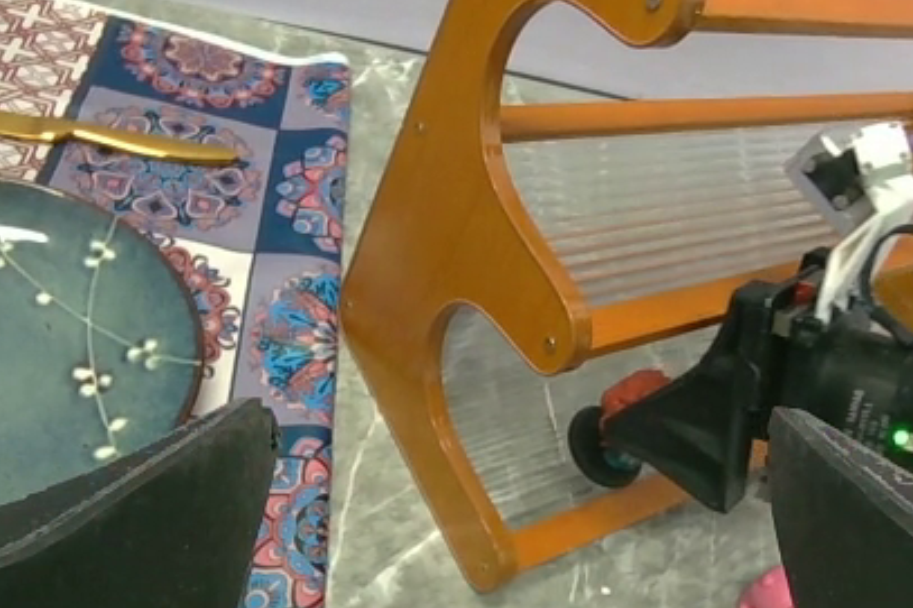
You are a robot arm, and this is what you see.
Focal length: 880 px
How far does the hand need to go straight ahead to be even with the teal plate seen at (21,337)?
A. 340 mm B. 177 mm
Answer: B
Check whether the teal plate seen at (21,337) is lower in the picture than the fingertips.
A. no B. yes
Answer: A
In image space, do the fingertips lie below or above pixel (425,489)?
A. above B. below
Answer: A
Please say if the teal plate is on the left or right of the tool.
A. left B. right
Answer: A
